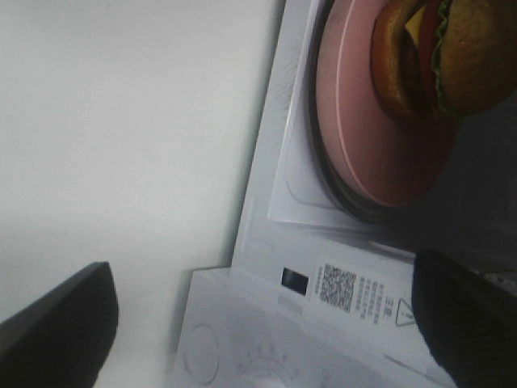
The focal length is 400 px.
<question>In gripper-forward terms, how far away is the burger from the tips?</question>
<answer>18.0 cm</answer>
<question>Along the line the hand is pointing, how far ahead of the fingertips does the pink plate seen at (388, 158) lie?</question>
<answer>22.3 cm</answer>
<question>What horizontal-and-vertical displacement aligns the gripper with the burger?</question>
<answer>right 12.8 cm / up 5.3 cm</answer>
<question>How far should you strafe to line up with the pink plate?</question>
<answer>right 11.5 cm</answer>
